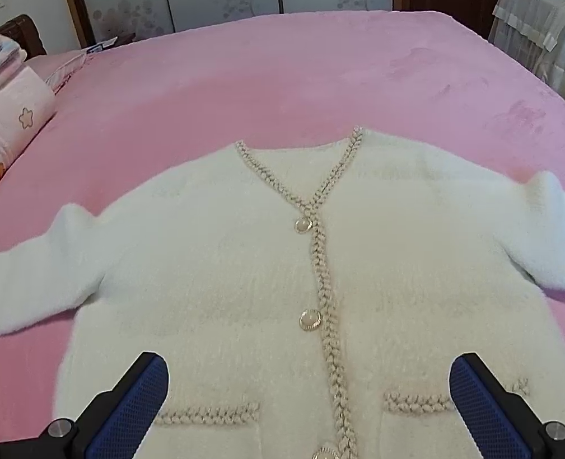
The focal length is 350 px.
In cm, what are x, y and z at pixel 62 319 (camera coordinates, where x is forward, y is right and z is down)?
(36.3, -28.0, 10.6)

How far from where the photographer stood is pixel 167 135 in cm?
64.0

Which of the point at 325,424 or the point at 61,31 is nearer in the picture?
the point at 325,424

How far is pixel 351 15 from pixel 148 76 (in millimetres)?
847

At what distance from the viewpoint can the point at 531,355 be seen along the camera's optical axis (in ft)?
0.862

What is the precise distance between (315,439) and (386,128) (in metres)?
0.491

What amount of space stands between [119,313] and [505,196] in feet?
1.711

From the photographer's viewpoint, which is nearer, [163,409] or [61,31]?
[163,409]

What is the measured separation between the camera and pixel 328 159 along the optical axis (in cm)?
50.2

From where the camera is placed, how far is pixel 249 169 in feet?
1.657

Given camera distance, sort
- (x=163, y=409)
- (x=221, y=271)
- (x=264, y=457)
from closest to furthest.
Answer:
(x=264, y=457)
(x=163, y=409)
(x=221, y=271)

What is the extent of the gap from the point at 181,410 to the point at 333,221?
27.3 cm

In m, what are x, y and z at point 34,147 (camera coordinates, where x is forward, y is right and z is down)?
(0.764, -0.690, -0.243)

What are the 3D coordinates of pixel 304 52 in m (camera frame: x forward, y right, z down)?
(0.893, 0.055, -0.506)

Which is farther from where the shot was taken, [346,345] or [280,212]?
[280,212]

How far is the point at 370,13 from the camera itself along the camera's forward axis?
1.231m

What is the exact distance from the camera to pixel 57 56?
3.977 feet

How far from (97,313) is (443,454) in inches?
15.38

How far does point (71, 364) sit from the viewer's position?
31.2 centimetres

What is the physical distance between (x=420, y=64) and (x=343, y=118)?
38.3 centimetres

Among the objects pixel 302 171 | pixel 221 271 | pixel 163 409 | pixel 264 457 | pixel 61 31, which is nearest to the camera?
pixel 264 457

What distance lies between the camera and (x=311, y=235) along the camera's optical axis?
404 mm

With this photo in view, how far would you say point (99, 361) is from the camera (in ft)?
1.032
